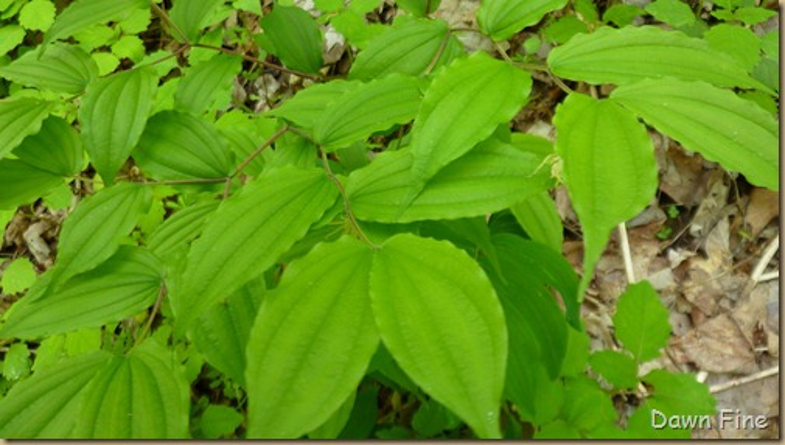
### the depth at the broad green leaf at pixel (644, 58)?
Depth: 0.493 m.

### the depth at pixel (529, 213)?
Depth: 0.600 m.

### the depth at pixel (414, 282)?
Depth: 0.444 m.

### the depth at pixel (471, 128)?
Depth: 0.478 m.

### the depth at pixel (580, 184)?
Depth: 0.433 m.

